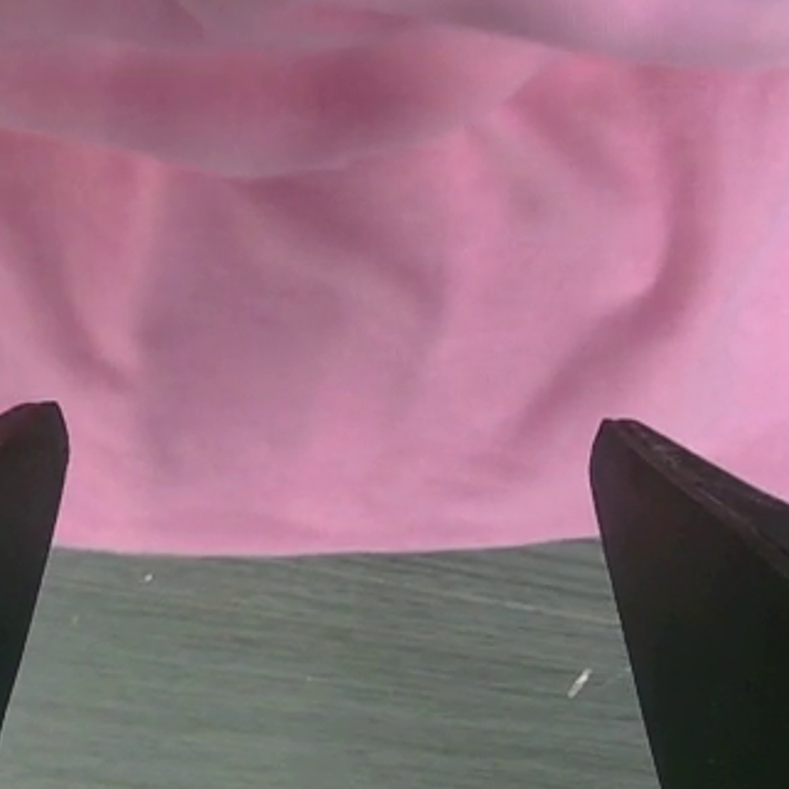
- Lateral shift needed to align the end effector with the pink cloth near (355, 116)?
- right: 0.5 cm
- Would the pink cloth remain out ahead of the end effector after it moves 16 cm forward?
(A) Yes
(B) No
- (B) No
